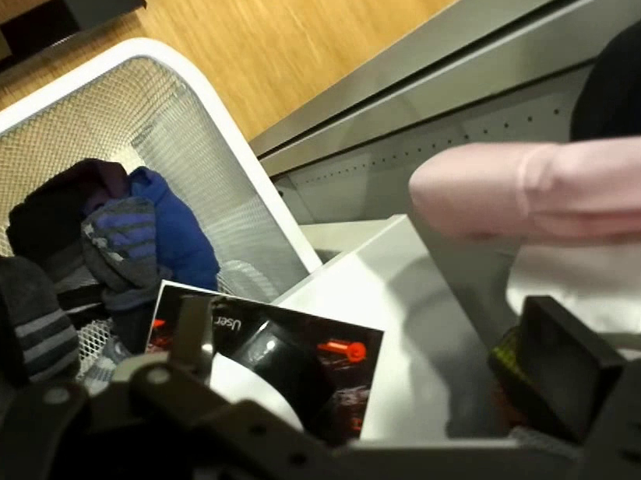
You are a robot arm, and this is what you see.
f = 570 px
1. Find which of the point at (203, 86) and the point at (301, 92) lies farther from the camera.
The point at (301, 92) sits farther back.
2. Tell me if the point at (629, 317) is nearer to the camera than 10 cm.
No
3. Give the depth of the point at (550, 33) relative to the camera.
Close to 39.7 cm.
4. Find the distance between the point at (339, 413) and the camera.
Maybe 35.5 cm.
